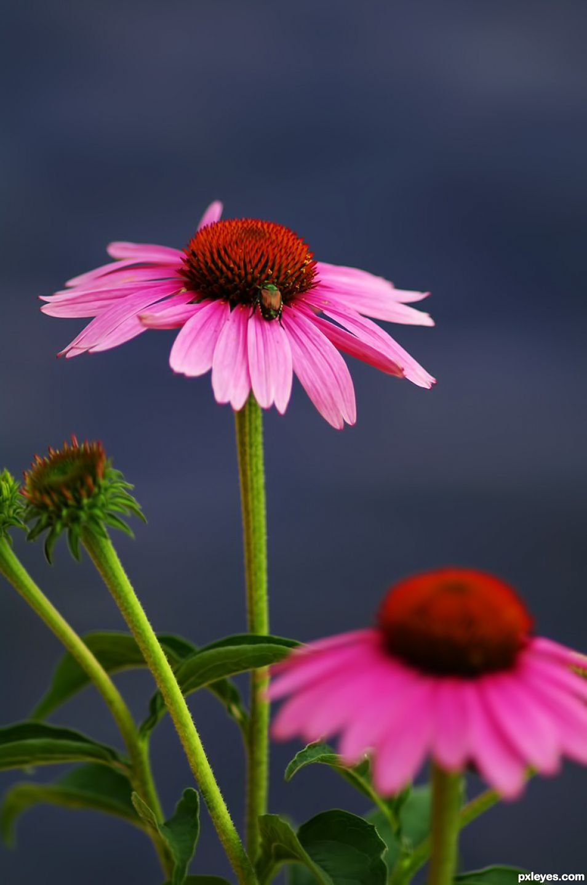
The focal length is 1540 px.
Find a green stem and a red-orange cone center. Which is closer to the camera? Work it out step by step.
Green stem: pixel (255, 603), depth ≈ 46.5 cm
Red-orange cone center: pixel (455, 622), depth ≈ 31.2 cm
Comparison: 31.2 < 46.5
Closer to the camera: red-orange cone center
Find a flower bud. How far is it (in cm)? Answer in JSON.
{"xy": [76, 495], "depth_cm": 39.6}
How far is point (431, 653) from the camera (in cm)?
31.1
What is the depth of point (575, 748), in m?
0.297
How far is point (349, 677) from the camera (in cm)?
30.8
